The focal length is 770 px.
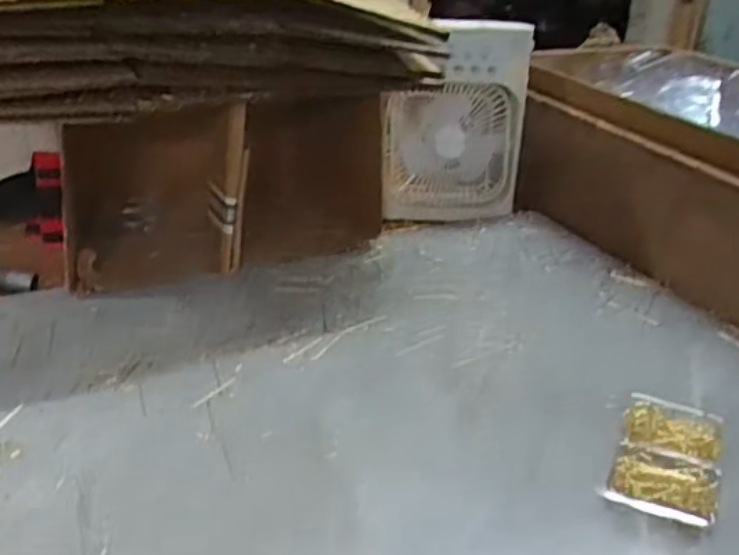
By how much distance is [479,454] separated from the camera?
60.2cm

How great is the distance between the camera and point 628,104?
95.1cm

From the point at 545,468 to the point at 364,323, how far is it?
0.892 ft

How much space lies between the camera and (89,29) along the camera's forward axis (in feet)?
2.148

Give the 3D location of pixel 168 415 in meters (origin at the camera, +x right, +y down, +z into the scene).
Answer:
(-0.168, 0.116, 0.644)

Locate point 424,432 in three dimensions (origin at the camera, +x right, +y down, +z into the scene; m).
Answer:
(0.044, 0.125, 0.624)

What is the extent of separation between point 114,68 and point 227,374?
29.3 centimetres

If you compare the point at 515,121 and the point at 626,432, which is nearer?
the point at 626,432

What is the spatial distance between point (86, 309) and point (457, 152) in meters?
0.548

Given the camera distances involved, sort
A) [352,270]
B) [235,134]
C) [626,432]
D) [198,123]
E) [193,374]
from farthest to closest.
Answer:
[198,123] > [352,270] > [235,134] > [193,374] > [626,432]

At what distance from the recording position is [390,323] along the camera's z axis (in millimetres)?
799

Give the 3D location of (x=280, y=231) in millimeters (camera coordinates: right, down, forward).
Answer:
(-112, -57, 967)

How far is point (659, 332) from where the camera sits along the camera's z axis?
0.821 m

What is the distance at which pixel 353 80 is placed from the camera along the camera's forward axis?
2.671 feet

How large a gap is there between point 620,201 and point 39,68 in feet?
2.311

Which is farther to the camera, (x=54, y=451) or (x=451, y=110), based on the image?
(x=451, y=110)

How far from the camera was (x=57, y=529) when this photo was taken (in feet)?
1.723

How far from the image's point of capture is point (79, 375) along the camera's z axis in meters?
0.692

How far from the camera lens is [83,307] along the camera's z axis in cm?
80.0

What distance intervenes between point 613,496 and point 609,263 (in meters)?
0.472

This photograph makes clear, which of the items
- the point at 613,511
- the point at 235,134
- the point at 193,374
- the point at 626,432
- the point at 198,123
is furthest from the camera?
the point at 198,123

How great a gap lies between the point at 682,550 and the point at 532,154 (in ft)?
2.157

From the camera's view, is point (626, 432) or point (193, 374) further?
point (193, 374)
